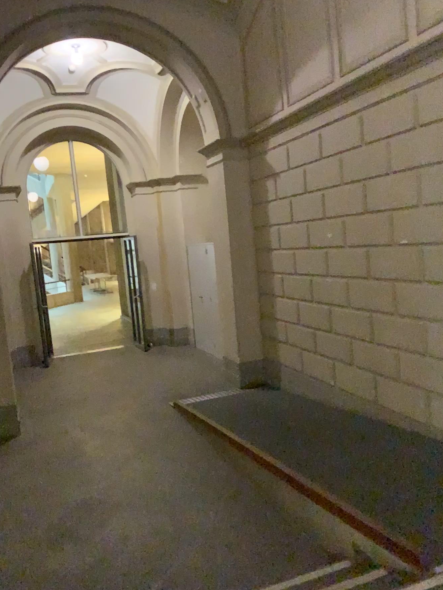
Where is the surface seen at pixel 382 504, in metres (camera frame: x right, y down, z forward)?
(0.91, 1.18, 3.01)

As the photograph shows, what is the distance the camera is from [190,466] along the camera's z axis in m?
4.54

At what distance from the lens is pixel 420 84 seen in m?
3.75

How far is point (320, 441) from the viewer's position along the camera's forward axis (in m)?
4.27

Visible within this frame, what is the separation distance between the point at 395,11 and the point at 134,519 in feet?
13.6

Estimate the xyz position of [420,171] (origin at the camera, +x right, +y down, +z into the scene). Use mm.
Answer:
(1431, -887, 3842)

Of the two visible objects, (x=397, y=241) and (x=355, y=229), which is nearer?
(x=397, y=241)

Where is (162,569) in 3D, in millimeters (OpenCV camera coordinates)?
(-351, 1635, 3168)

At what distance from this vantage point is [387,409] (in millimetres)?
4563

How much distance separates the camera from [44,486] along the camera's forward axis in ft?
14.3

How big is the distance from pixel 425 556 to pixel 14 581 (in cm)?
235

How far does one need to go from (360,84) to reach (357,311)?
6.41 ft

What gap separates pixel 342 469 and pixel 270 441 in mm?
954

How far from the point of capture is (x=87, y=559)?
131 inches

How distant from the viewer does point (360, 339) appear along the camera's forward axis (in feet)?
16.1

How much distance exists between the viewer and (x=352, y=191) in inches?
184

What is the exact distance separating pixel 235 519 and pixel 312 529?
61 cm

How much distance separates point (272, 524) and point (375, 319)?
1.96 metres

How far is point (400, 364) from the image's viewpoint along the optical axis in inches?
170
